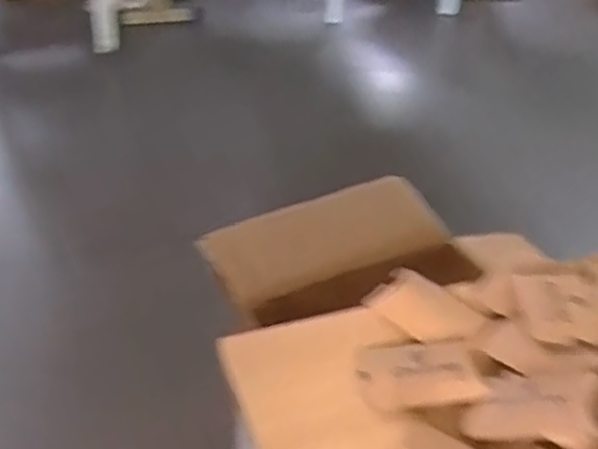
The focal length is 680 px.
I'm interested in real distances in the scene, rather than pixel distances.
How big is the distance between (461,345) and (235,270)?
0.696 m

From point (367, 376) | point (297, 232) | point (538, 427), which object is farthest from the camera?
point (297, 232)

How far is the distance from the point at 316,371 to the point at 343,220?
29.25 inches

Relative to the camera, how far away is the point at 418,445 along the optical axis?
0.450 m

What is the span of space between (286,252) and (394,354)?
2.275 ft

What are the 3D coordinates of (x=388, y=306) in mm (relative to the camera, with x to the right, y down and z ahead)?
(72, 66, 550)

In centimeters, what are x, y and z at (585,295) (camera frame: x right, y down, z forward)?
(22.6, 5.6, 54.6)

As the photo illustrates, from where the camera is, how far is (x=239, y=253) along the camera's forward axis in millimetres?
1167

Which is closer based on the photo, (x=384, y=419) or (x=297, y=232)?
(x=384, y=419)

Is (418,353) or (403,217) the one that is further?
(403,217)

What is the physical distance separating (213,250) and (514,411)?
74.7cm

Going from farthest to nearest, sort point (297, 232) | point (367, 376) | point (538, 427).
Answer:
point (297, 232) → point (367, 376) → point (538, 427)

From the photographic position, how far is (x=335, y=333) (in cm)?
52.8

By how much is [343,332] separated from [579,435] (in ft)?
0.582

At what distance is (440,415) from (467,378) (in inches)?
1.47

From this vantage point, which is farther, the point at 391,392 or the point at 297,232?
the point at 297,232

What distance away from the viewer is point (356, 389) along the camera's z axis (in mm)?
486

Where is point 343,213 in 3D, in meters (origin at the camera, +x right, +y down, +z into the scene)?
(0.081, -0.019, 1.231)

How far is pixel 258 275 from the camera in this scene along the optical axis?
119.3cm

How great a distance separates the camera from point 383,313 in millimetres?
547

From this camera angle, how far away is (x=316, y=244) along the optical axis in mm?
1216

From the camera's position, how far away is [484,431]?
45.6 cm

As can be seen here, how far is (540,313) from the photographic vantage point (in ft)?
1.716
